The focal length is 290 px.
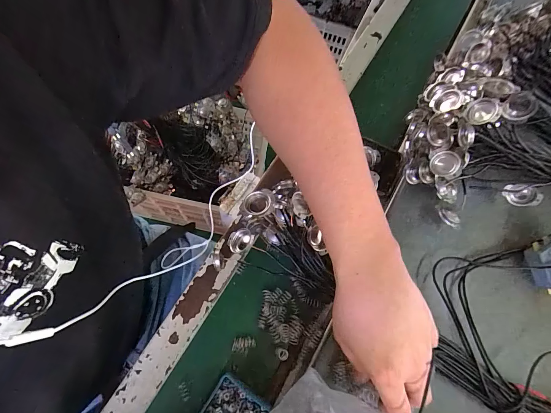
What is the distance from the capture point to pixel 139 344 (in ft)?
1.36

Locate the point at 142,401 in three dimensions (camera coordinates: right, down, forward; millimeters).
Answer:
(-145, 212, 313)

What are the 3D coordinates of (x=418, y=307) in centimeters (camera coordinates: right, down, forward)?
(11.3, 8.0, 24.3)

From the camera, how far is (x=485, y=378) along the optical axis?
0.31 metres

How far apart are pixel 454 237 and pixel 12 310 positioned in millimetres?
443

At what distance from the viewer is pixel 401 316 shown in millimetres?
234

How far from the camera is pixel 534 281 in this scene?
370mm

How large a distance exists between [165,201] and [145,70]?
71.0 centimetres

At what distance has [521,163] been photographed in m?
0.38

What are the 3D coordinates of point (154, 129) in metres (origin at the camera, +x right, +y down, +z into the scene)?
(-0.340, -0.214, 0.801)

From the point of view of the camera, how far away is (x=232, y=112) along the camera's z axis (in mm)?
871

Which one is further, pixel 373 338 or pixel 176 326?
pixel 176 326

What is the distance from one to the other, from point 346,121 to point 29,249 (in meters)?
0.24

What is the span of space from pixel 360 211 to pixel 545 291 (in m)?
0.31

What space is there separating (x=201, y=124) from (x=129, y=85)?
0.59m

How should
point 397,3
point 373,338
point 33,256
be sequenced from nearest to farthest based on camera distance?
point 33,256, point 373,338, point 397,3

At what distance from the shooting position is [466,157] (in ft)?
1.15

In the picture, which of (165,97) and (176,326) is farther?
(176,326)

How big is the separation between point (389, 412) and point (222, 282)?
21.2cm

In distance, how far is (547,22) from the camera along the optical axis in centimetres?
45.8

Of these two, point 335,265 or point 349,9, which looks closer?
point 335,265

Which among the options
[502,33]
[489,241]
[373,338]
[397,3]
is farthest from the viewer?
[397,3]

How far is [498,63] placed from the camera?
1.317 feet
